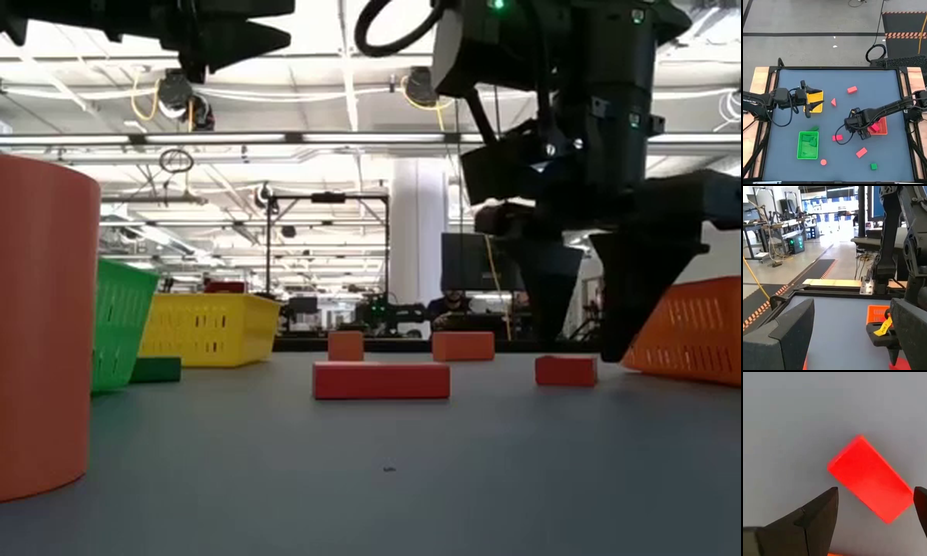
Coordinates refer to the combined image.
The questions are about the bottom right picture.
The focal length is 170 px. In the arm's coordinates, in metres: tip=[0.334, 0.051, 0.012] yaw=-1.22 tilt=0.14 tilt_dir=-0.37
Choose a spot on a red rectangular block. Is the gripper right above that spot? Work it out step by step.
Red rectangular block: pixel (869, 480)
Where the gripper would land: (875, 491)
Offset right in the image ~ -0.004 m
Offset up in the image ~ 0.009 m
Image right, in the arm's axes = (cos(yaw), sin(yaw)) = (cos(-1.22), sin(-1.22)) = (0.344, -0.939)
Image up, in the arm's axes = (-sin(yaw), cos(yaw)) = (0.939, 0.344)
Move = offset right * image right + offset up * image up = -0.004 * (0.344, -0.939) + 0.009 * (0.939, 0.344) = (0.007, 0.007) m
Target = tip + move = (0.334, 0.051) + (0.007, 0.007) = (0.341, 0.058) m
Length of the move = sqrt(0.007**2 + 0.007**2) = 0.010 m
Lined up (within 0.02 m)? 0.010 < 0.02, so yes
